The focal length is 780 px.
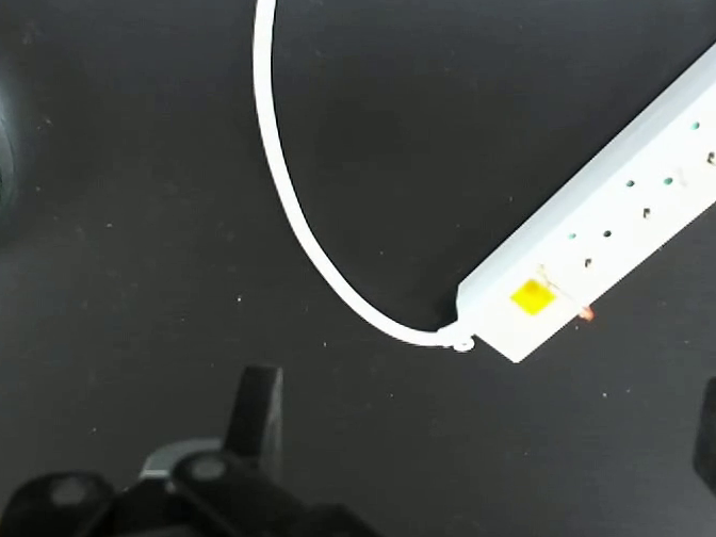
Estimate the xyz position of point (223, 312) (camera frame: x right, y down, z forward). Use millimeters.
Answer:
(-92, 30, 528)

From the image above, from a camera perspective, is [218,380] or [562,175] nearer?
[562,175]

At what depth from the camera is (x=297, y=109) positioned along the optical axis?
1.469ft

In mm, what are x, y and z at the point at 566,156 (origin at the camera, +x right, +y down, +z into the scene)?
(117, -63, 444)

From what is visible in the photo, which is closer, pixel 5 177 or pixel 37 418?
pixel 5 177

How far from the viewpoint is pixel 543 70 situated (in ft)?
1.385

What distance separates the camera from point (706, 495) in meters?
0.563

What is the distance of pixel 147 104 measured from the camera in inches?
18.01

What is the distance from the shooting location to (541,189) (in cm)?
45.6

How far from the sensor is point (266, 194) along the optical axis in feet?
1.571

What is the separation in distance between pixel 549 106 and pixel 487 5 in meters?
0.064

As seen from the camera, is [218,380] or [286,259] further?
[218,380]

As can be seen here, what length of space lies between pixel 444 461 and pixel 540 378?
0.339 feet

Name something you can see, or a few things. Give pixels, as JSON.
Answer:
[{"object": "thick white cord", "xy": [278, 169]}]

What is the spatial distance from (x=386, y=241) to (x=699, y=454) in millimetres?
337

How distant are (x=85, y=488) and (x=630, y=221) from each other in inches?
14.98

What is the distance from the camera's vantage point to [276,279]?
51.0 cm

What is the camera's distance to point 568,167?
44.7 centimetres
